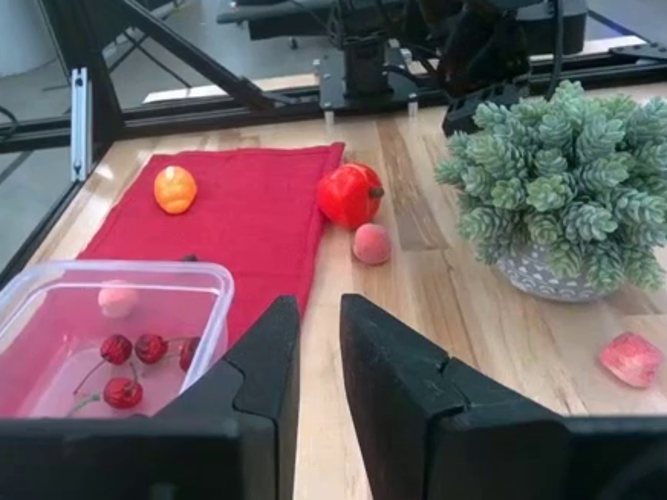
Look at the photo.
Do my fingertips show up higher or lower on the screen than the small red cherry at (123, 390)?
Higher
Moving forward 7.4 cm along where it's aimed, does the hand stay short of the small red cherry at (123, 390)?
Yes
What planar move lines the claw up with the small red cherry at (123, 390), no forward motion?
10.8 cm to the left; 15.8 cm down
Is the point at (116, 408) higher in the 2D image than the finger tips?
No
